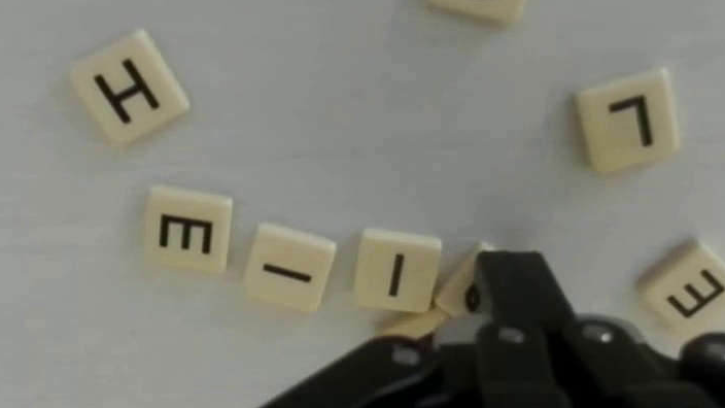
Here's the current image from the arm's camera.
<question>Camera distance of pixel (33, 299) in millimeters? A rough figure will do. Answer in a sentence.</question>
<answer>It's 181 millimeters away.</answer>
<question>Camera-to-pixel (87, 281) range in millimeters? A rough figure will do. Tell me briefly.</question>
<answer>179 millimeters from the camera.</answer>
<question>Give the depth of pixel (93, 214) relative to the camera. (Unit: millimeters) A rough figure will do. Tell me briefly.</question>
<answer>171 millimeters.</answer>
